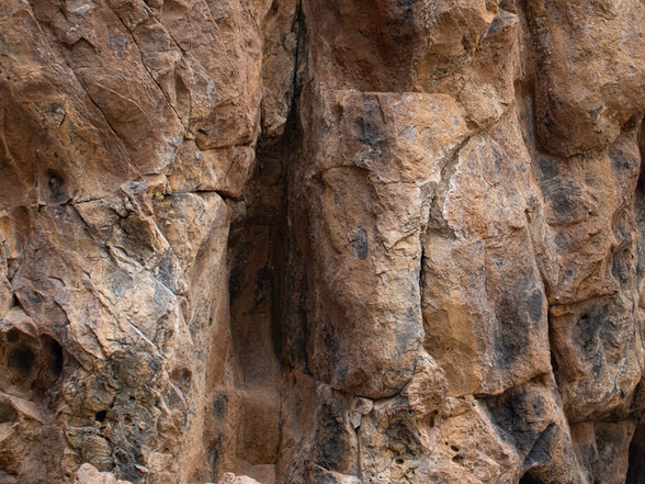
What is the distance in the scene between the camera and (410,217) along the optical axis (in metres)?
5.00

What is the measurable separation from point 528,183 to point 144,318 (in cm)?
195

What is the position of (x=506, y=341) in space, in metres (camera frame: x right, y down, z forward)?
(0.80, 0.43, 5.16)

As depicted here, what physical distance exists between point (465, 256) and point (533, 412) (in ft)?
2.49

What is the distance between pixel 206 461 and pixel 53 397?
70cm

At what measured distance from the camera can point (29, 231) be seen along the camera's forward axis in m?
4.54

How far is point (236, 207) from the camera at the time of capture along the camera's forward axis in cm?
507

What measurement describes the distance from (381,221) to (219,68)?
2.97 feet

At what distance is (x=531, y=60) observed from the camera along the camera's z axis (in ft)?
18.9

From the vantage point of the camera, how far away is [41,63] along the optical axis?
4.44 metres

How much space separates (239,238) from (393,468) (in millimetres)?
1221

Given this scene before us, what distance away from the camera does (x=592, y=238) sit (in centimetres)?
563

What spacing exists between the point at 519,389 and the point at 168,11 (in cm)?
217

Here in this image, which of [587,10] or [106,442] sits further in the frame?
[587,10]

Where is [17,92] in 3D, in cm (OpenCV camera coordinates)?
(-109, -54, 445)

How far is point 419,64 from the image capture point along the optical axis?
5.13 meters

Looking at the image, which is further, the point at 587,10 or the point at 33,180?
the point at 587,10

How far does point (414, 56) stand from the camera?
512 centimetres

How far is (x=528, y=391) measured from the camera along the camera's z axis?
521 centimetres

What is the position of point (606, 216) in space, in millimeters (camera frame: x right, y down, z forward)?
(1374, -122, 5711)

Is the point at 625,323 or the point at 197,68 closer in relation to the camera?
the point at 197,68
